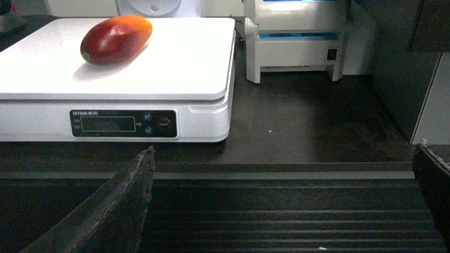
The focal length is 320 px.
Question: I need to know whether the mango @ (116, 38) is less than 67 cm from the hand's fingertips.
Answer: Yes

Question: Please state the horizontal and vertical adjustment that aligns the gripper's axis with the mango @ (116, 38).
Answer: Left 18.6 cm / down 8.0 cm

